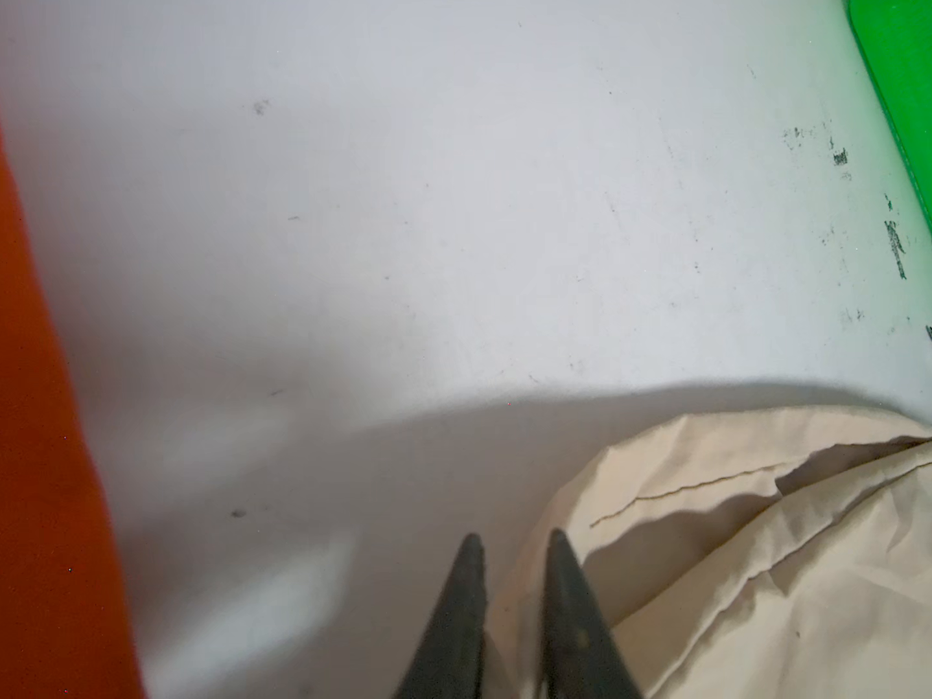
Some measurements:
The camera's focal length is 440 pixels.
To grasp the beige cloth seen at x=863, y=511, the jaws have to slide right.
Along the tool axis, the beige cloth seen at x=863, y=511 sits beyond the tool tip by 3.0 inches.
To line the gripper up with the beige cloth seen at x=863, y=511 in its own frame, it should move 6.5 inches to the right and 3.3 inches down.
